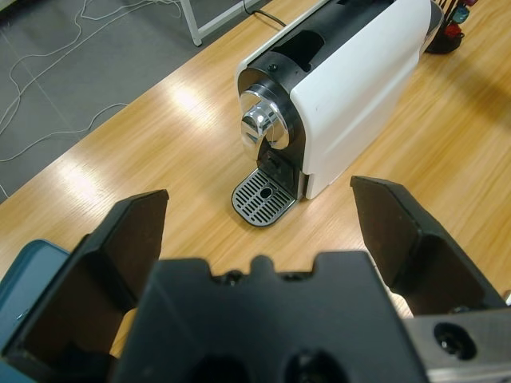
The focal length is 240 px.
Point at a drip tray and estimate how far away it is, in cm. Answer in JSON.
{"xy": [259, 199], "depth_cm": 36.0}
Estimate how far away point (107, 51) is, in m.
1.822
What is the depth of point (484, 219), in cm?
33.9
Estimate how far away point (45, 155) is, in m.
1.508
